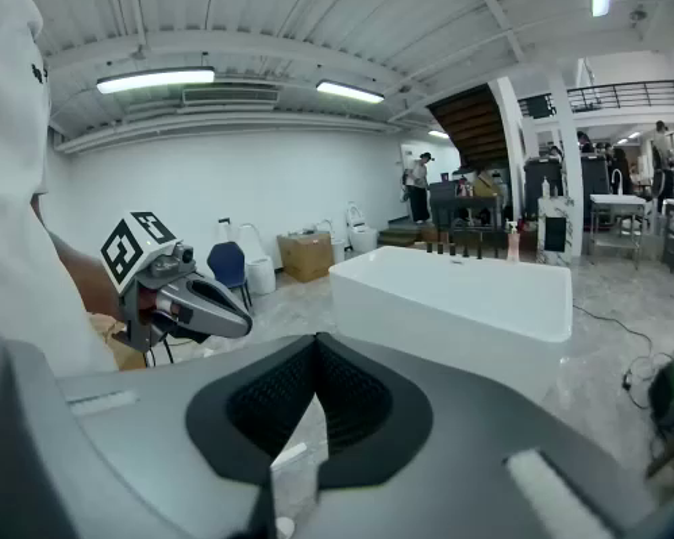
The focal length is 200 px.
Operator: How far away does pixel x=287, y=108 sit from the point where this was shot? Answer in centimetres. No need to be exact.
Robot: 281 centimetres or so.
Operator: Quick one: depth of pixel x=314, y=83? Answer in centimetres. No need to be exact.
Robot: Roughly 221 centimetres.
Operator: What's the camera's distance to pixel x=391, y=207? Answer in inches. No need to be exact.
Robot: About 186 inches from the camera.
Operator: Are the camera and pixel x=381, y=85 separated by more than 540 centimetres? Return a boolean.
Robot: False
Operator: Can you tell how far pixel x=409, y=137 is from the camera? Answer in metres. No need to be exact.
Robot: Looks like 4.85 metres.
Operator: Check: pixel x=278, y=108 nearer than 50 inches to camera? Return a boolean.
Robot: False
